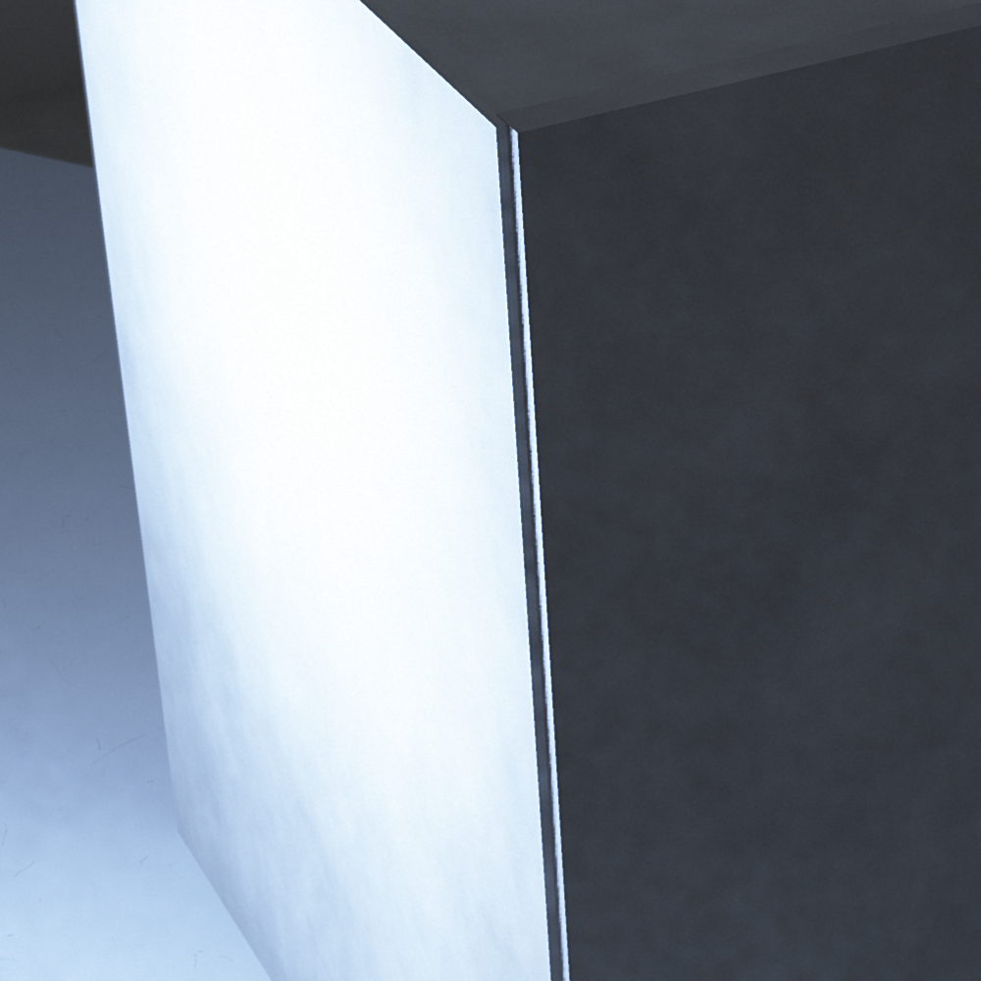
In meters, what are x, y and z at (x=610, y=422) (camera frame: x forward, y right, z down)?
(1.150, 0.036, -0.021)

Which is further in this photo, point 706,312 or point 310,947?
point 310,947

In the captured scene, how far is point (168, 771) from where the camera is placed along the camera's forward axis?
5.806 feet

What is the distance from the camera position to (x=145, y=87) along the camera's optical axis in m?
1.46

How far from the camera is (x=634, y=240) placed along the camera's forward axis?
1124 millimetres

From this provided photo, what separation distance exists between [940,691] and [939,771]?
32mm

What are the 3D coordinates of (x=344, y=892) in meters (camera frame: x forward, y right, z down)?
(1.473, -0.057, 0.156)

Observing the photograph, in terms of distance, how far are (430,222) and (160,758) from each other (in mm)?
655

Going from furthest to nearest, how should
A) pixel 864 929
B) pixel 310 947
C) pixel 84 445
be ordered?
pixel 84 445
pixel 310 947
pixel 864 929

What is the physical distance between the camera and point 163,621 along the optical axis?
1.65 meters

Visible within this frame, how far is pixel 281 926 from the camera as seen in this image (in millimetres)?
1585

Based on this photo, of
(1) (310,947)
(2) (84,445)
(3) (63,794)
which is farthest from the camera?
(2) (84,445)

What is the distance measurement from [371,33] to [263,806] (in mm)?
471

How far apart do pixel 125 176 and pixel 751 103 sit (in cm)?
45.9

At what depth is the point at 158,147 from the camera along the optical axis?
1.46 metres

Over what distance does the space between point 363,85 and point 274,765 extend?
0.41 metres

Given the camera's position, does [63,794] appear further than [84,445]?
No

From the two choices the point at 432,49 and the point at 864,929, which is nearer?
the point at 432,49

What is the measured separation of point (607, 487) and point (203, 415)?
368mm

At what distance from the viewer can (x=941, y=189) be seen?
3.804 ft

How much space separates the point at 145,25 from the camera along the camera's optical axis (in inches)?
56.40

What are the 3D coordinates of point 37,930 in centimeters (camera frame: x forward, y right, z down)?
(166.7, -19.9, 19.3)

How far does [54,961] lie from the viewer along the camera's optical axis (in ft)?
5.40
